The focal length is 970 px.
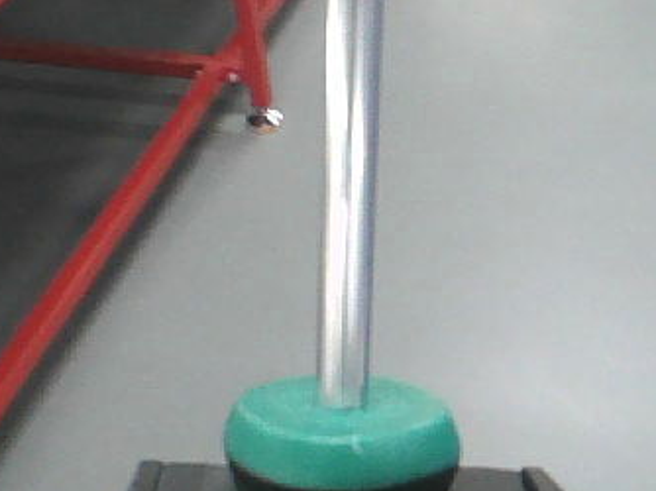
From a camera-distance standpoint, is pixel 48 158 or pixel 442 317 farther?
pixel 48 158

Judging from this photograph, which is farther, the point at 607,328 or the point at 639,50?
the point at 639,50

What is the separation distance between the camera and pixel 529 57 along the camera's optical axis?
2349 millimetres

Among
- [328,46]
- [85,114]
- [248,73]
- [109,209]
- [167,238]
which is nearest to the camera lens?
[328,46]

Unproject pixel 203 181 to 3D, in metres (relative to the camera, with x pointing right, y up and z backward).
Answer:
(-0.265, 0.135, -2.073)

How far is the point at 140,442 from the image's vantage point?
155.1cm

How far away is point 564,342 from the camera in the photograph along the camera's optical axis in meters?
1.64

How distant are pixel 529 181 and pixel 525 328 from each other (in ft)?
1.38

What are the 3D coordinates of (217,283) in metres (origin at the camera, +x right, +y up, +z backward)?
(-0.208, -0.072, -1.821)

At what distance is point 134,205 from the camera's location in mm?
1830

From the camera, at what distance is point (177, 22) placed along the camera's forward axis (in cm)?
266.1

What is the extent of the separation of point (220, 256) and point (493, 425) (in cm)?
64.9

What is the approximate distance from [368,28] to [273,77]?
2.31m

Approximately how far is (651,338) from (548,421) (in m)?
0.26

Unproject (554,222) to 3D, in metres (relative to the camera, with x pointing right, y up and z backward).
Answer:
(0.438, 0.043, -1.876)

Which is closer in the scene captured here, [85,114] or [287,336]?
[287,336]

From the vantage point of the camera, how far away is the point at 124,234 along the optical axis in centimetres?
195.8

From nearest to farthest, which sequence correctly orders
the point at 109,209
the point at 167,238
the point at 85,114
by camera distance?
the point at 109,209, the point at 167,238, the point at 85,114

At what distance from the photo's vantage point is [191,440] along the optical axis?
154.6 centimetres

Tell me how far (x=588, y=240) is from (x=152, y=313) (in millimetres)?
823

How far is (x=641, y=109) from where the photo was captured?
84.51 inches

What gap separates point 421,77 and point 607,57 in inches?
17.52

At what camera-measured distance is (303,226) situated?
192.6 cm
